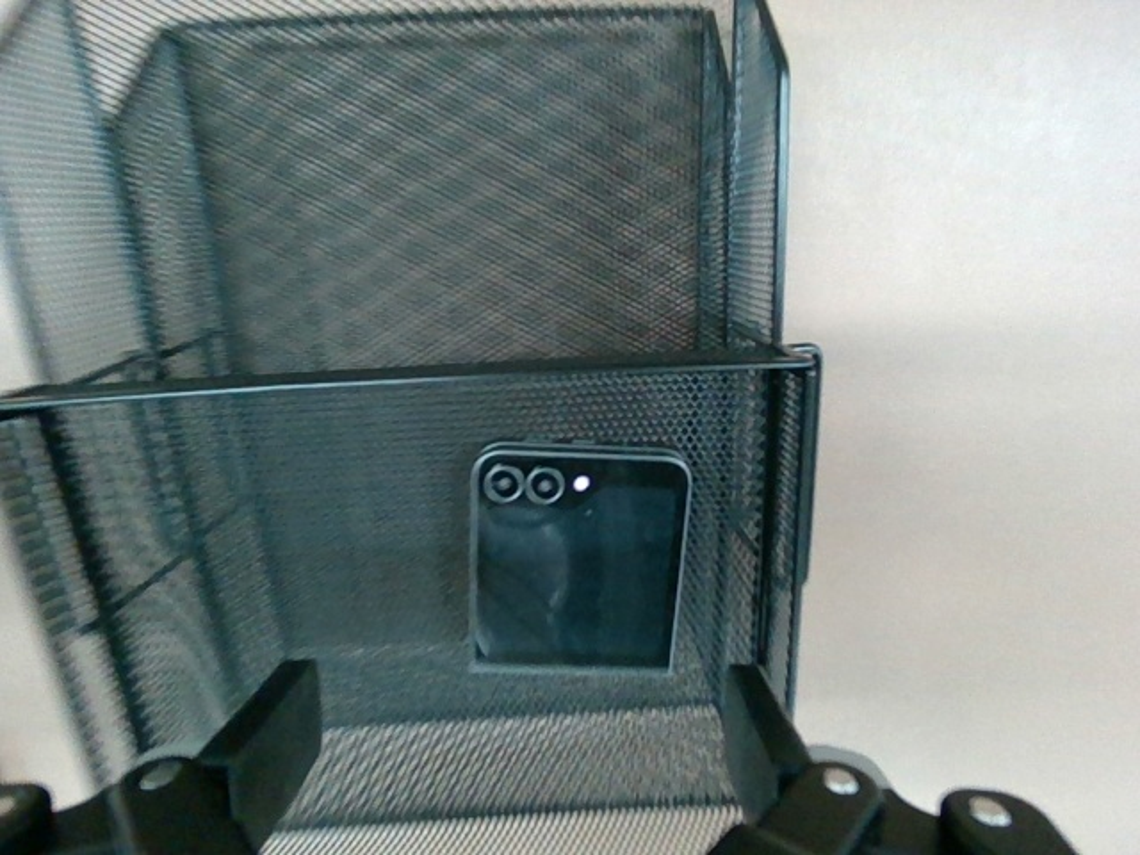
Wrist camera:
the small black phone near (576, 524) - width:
7.2 cm
